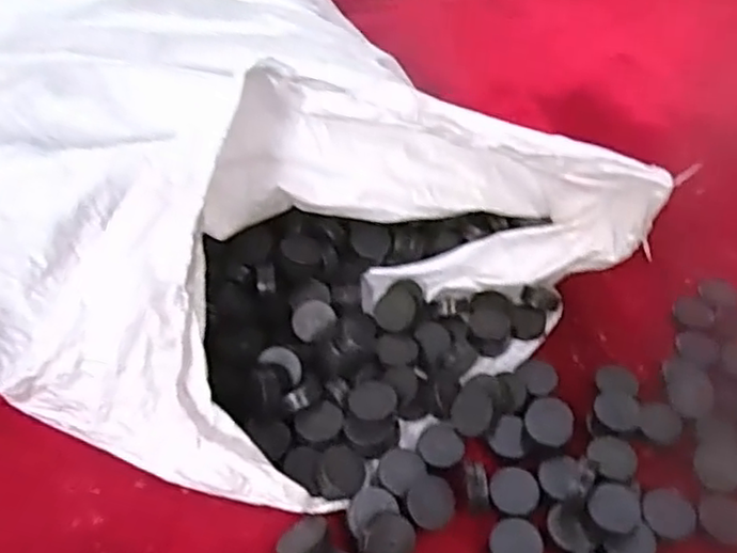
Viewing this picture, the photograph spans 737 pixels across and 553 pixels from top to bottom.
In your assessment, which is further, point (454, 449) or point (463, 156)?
point (463, 156)

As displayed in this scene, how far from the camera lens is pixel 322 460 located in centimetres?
48.1

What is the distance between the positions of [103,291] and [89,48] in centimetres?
26.4

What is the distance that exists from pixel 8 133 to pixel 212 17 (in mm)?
194

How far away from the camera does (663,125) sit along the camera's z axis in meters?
0.826

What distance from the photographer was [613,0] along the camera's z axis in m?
1.092

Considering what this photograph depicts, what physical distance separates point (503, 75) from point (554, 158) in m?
0.398

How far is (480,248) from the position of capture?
56.9cm

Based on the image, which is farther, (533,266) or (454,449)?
(533,266)

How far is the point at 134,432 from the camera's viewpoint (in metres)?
0.472

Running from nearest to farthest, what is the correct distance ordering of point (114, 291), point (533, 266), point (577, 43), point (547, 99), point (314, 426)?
point (114, 291) < point (314, 426) < point (533, 266) < point (547, 99) < point (577, 43)

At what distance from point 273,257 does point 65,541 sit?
0.225 m

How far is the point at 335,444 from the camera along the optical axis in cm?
48.8

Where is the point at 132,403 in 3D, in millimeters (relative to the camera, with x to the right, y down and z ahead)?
(-144, 77, 468)

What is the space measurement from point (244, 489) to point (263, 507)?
0.022 metres

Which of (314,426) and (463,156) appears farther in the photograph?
(463,156)

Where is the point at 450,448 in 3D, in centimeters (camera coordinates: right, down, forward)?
(5.6, 11.5, 48.8)

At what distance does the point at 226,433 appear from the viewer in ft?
1.475

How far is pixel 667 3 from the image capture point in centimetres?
108.0

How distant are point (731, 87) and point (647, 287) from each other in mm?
445

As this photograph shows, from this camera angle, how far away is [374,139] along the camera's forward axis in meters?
0.536

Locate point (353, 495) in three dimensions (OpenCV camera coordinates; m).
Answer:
(-0.008, 0.136, 0.464)

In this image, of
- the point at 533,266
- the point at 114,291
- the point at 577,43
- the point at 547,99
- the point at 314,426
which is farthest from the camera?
the point at 577,43
